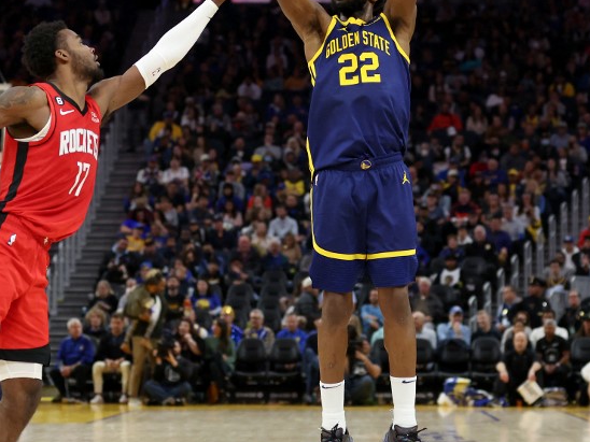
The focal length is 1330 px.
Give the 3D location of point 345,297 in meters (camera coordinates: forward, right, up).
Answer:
(6.79, 0.25, -0.39)

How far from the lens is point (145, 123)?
27849mm

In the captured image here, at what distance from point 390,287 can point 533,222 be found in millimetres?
16113

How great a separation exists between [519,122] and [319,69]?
19.8 meters

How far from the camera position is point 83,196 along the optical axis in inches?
255

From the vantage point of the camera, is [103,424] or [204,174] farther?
[204,174]

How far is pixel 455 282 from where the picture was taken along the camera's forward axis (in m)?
20.8

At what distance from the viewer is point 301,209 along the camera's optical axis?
76.5 feet

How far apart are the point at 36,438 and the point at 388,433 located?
7048 mm

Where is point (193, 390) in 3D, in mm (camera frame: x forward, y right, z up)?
(19524, -1477, -2469)

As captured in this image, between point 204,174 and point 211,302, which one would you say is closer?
point 211,302

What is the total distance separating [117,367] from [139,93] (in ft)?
41.6

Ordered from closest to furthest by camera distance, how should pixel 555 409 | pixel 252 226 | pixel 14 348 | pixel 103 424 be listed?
pixel 14 348 → pixel 103 424 → pixel 555 409 → pixel 252 226

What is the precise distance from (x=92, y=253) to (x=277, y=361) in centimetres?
629

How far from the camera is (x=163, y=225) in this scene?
23063 mm

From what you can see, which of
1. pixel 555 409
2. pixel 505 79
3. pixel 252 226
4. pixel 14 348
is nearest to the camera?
pixel 14 348

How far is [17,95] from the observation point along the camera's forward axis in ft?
20.1

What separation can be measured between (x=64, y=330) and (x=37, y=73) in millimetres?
16122

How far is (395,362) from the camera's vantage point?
22.4 ft

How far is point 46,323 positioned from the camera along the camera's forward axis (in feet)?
21.3

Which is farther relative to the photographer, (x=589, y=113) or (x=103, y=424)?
(x=589, y=113)

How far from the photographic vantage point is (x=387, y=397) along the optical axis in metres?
19.3

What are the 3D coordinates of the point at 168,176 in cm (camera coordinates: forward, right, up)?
(2483, -235, 82)
